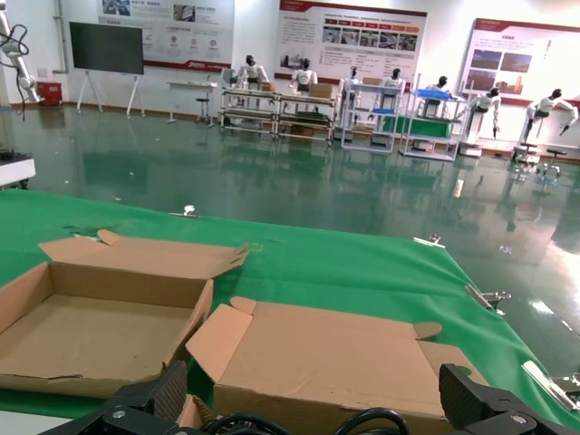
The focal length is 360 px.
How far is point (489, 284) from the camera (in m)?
2.54
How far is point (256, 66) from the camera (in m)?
5.96
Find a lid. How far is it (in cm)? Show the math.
Location: (146, 256)
Opposite edges: (47, 242), (240, 264)
Size in the image = √((240 - 47)² + (264 - 242)²) = 194 px
True size ≈ 31.3 cm
Depth = focal length × true size / size in the image = 360 × 31.3 / 194 = 58.1 cm
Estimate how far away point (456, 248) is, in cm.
303.0
